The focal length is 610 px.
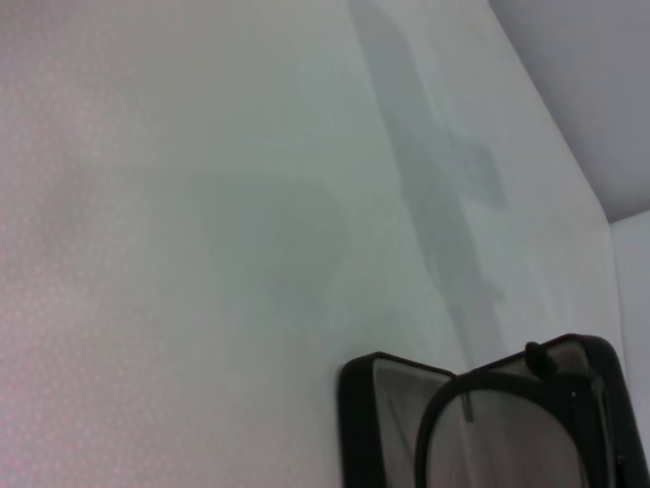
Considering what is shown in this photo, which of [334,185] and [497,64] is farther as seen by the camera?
[497,64]

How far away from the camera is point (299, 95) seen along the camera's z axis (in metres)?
0.275

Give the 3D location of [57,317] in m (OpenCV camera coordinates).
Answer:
(-0.070, 0.018, 0.159)

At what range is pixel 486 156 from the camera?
42.7 centimetres

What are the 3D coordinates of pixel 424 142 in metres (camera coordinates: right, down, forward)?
(0.053, -0.060, 0.359)

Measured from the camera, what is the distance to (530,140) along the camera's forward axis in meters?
0.514

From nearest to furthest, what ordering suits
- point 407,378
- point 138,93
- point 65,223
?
point 65,223 < point 138,93 < point 407,378

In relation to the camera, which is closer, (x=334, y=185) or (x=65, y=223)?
(x=65, y=223)

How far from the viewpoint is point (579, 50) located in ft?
1.856

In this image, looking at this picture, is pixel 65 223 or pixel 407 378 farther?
pixel 407 378

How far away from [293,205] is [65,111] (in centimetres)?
9.5

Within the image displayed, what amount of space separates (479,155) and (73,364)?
32.2 cm

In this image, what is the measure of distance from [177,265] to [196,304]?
0.014m

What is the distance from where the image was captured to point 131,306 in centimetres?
17.6

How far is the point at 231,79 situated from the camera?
241mm

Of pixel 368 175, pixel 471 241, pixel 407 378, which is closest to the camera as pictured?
pixel 407 378

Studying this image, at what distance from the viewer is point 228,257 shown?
0.693ft

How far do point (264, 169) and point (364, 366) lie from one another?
0.086 meters

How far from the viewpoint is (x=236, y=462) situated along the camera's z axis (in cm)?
19.0

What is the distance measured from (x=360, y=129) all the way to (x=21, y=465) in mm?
215

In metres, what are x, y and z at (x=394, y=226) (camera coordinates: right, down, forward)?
(0.031, -0.010, 0.306)

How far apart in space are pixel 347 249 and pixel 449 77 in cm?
20.2

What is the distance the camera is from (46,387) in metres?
0.151
